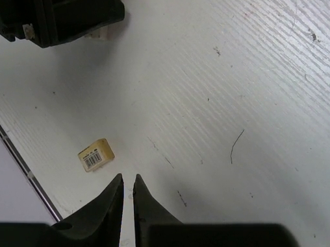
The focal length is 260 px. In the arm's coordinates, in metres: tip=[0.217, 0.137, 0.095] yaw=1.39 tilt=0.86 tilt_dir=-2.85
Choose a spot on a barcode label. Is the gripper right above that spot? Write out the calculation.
Barcode label: at (95, 153)
Going straight down, the gripper lands at: (177, 158)
Gap right in the image ~ -0.081 m
Gap up in the image ~ -0.001 m
Image right, in the arm's axes = (cos(yaw), sin(yaw)) = (cos(1.39), sin(1.39)) = (0.180, 0.984)
Image up, in the arm's axes = (-sin(yaw), cos(yaw)) = (-0.984, 0.180)
Move = gap right * image right + gap up * image up = -0.081 * (0.180, 0.984) + (-0.001) * (-0.984, 0.180) = (-0.014, -0.080) m
New position = tip + move = (0.217, 0.137) + (-0.014, -0.080) = (0.203, 0.057) m
Distance to move = sqrt((-0.014)**2 + (-0.080)**2) = 0.081 m
Lined up (within 0.02 m)? 0.081 >= 0.02, so no
